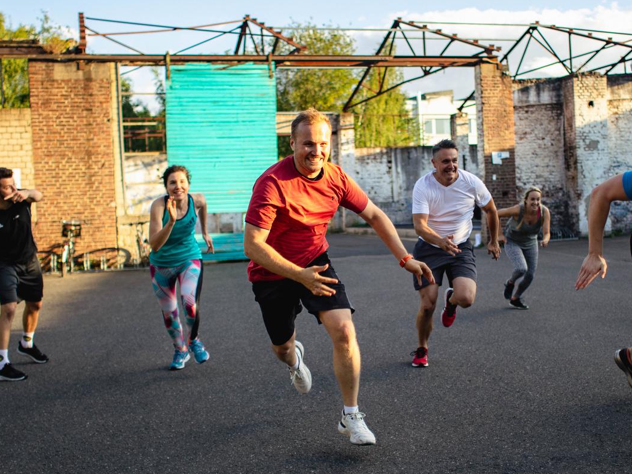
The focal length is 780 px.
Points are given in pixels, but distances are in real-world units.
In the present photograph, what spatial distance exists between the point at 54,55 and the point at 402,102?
1408 inches

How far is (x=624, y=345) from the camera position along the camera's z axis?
24.4ft

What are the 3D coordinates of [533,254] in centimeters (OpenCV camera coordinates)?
(285, 23, 1007)

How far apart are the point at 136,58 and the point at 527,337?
46.8 feet

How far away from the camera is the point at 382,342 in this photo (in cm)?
825

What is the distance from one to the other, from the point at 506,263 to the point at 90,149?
10.3m

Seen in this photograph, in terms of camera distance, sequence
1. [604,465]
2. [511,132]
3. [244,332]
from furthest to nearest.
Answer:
[511,132], [244,332], [604,465]

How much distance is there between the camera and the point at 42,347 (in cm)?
910

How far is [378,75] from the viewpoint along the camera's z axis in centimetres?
3344

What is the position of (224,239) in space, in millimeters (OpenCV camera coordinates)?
(-2358, 81, 20509)

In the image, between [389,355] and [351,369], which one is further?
[389,355]

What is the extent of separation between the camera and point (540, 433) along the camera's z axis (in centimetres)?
482

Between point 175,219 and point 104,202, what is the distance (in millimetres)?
12467

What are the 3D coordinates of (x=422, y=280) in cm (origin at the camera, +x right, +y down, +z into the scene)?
(90, 37, 651)

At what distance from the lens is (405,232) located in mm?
28964

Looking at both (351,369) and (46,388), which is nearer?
(351,369)

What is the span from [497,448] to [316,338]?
4.24 meters

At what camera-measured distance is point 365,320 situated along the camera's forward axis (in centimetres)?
984

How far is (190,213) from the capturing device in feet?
25.1

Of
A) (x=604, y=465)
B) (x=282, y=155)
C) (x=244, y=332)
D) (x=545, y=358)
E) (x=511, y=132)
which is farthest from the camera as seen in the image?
(x=282, y=155)

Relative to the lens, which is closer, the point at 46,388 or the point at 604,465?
the point at 604,465

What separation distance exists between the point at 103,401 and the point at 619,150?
20969 millimetres

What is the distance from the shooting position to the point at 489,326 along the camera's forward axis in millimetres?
8853
